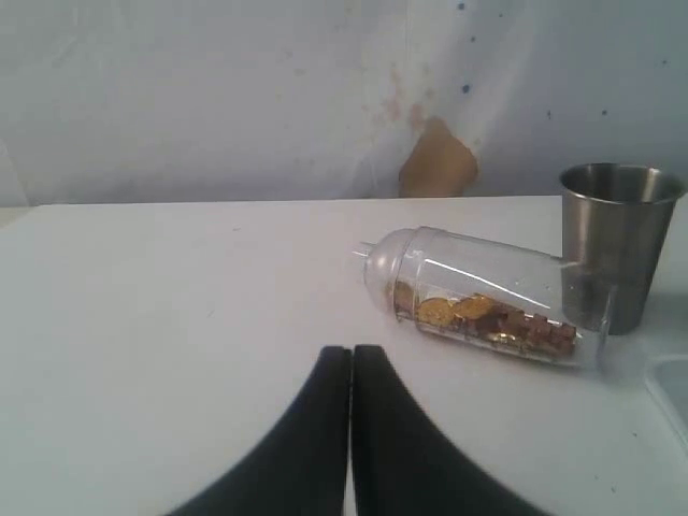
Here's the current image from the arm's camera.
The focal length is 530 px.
How far from the camera would you say pixel (334,27) is? (in centimeters) Leave out the unit. 66.1
Depth of pixel (330,73) from the viewer? (in centimeters) Leave out the unit. 68.6
Estimate the true distance between pixel (330,73) and pixel (334,27). (in centimeters) Leave out the unit. 5.6
Estimate the distance that separates pixel (232,47) and pixel (454,337). (in centimeters) Leave out the unit. 47.3
Give the depth of pixel (277,256) relative to the camera. (in centimeters) Leave out the unit. 57.5
Checking: how far is pixel (469,387) from my camera right now? (in centimeters) Leave out the unit. 37.8
What's the range from the camera to pixel (232,47)? (in centimeters) Leave out the unit. 68.2
